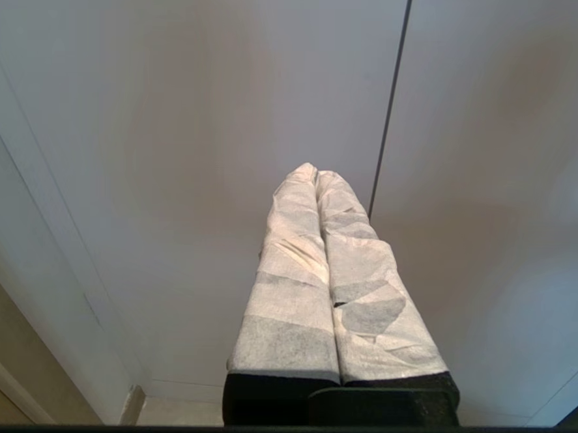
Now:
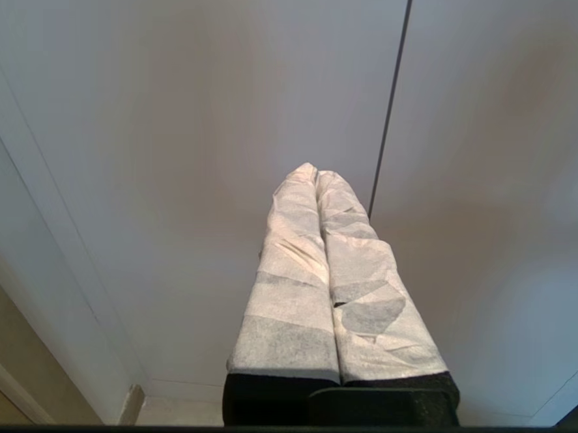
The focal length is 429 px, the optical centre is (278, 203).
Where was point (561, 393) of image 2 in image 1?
[561, 394]
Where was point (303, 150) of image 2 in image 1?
[301, 151]
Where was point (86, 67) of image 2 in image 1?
[87, 68]
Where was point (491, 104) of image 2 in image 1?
[490, 105]
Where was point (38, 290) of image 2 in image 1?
[38, 290]
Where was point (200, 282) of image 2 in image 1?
[200, 283]
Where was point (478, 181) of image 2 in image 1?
[478, 182]
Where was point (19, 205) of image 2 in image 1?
[20, 205]
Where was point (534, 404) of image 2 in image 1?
[534, 404]
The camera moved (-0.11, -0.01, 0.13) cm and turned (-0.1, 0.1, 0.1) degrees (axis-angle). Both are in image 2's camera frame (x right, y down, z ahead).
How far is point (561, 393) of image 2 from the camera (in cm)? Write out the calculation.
In image 1: (561, 394)
Lens distortion: small
Corrected for the turn = (561, 394) rotated by (0.1, -0.1, -0.1) degrees = (560, 392)
Disparity in x = 560 - 561 = -1 px, too small to triangulate
Depth ≈ 91.8 cm
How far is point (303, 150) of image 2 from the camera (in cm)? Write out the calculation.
In image 1: (301, 151)
Lens distortion: small
Corrected for the turn = (301, 151) rotated by (0.1, -0.1, -0.1) degrees = (300, 150)
Disparity in x = 300 - 303 = -3 px, too small to triangulate
Depth ≈ 53.1 cm
